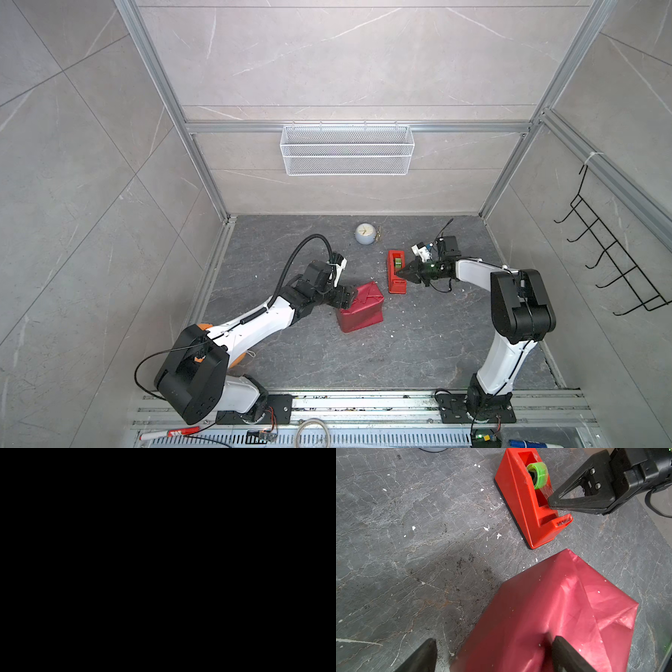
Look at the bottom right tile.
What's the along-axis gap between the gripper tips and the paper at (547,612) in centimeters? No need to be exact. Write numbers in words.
one centimetre
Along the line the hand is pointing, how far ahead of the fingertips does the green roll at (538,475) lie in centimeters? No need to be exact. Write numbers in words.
twenty centimetres
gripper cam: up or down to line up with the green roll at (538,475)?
up
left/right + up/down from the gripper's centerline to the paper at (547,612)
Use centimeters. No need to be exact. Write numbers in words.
four centimetres right, two centimetres up
